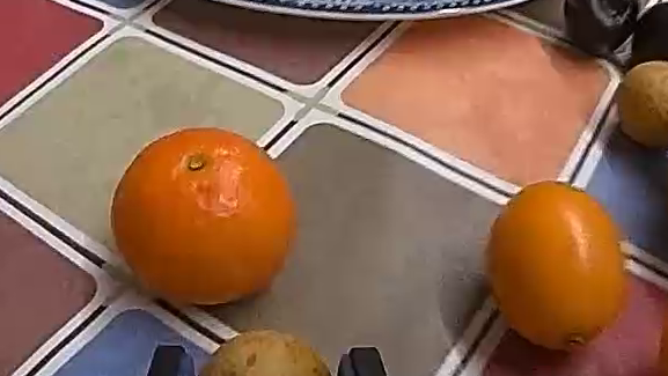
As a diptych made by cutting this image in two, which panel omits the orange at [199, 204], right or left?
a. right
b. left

a

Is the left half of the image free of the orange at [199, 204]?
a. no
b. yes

a

